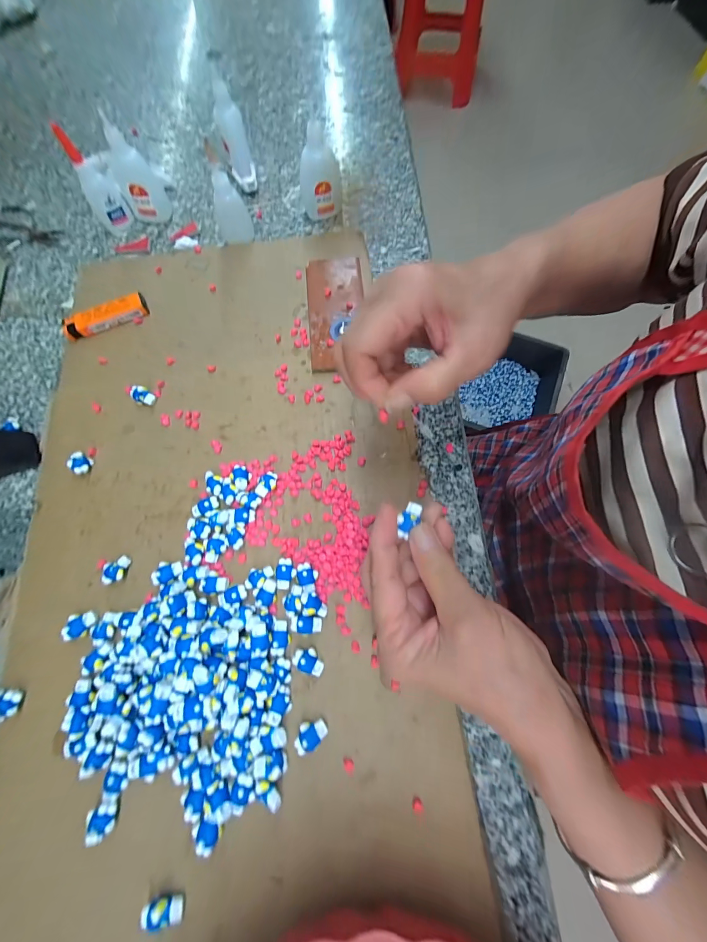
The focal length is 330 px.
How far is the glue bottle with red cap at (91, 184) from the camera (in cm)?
34.6
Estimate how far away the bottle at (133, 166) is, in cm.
35.0
